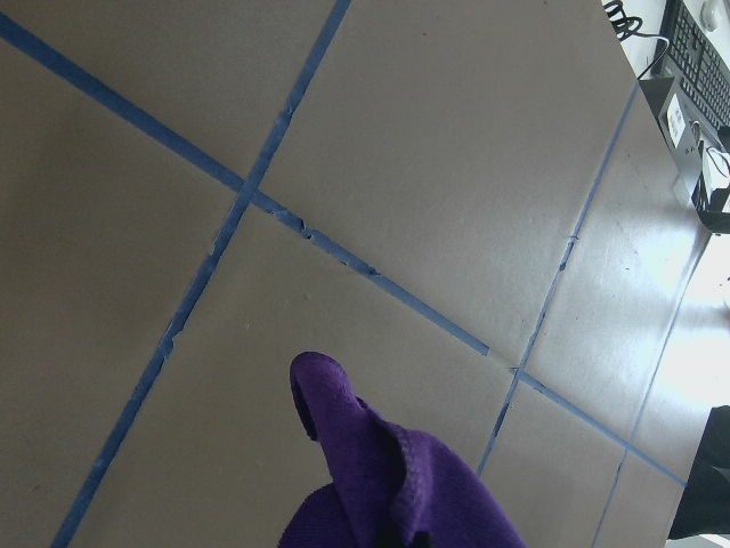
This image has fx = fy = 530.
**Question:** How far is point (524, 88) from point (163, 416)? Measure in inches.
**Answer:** roughly 17.1 in

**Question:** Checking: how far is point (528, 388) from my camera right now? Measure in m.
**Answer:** About 0.621 m from the camera.

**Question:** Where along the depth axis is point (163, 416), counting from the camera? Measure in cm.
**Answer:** 32.9 cm, roughly.

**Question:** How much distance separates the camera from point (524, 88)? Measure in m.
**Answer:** It's roughly 0.519 m from the lens.

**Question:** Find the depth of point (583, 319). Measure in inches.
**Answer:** It's about 27.0 in away.

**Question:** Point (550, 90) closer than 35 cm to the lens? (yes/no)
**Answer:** no

